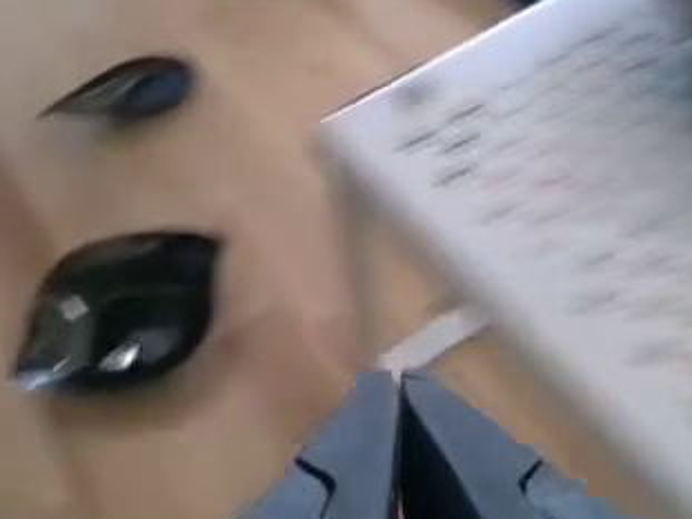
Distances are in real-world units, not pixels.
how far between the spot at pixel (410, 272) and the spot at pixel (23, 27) 35 centimetres or so.
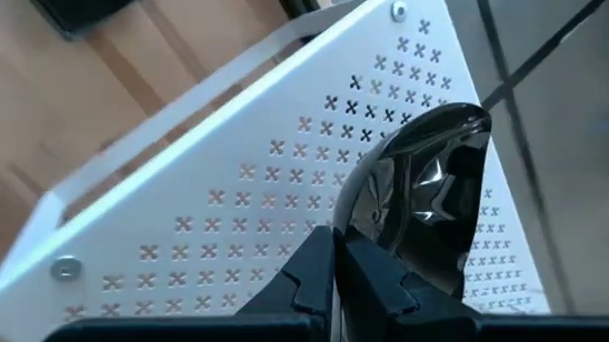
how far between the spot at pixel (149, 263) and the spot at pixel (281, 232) 6 centimetres or so.
